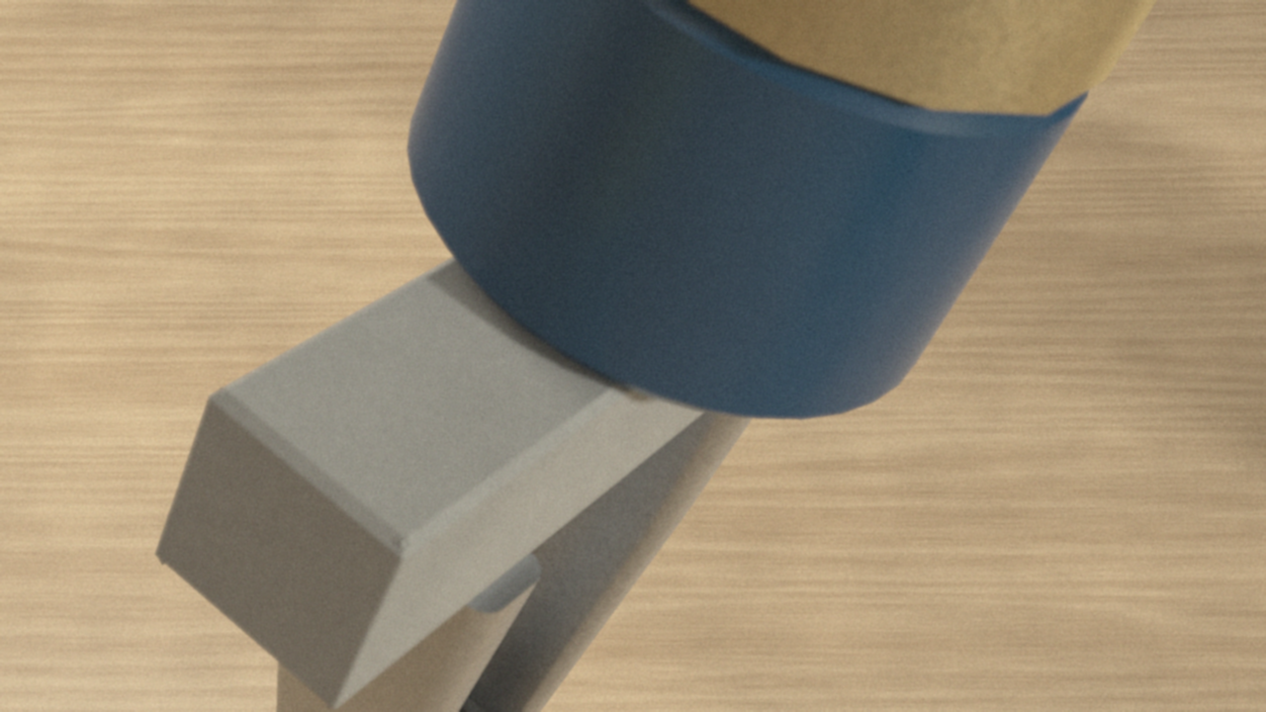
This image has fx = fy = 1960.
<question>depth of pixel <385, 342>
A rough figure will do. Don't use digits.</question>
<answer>Two hundred four millimetres</answer>
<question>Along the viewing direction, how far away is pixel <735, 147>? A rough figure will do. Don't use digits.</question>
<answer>One hundred ninety millimetres</answer>
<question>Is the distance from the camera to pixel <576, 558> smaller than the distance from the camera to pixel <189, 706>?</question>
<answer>Yes</answer>
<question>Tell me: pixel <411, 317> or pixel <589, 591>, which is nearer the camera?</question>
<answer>Pixel <411, 317></answer>
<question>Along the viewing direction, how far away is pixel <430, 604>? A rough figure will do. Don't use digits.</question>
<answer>Two hundred three millimetres</answer>
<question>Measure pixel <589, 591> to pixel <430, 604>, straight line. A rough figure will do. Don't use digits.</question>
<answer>Ninety-five millimetres</answer>
